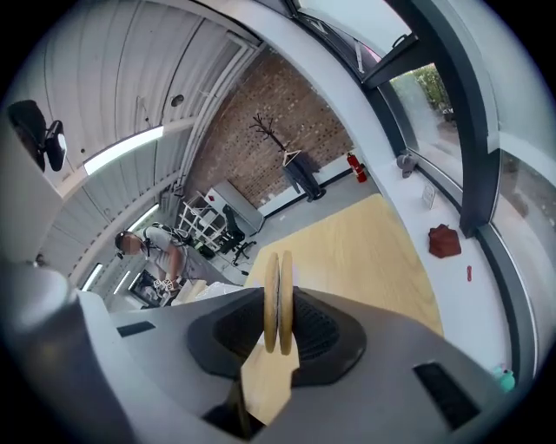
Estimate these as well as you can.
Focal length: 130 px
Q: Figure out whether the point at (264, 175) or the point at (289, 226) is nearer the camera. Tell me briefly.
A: The point at (289, 226) is nearer the lens.
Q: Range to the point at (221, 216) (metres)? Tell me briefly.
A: Approximately 4.07 m.
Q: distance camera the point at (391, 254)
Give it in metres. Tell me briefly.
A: Close to 0.23 m.
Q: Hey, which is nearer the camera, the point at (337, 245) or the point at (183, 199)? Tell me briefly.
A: The point at (337, 245), it seems.
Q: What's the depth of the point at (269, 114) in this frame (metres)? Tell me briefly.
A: Depth: 1.89 m.
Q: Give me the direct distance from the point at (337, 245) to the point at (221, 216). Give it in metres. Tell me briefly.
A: It comes to 4.25 m.
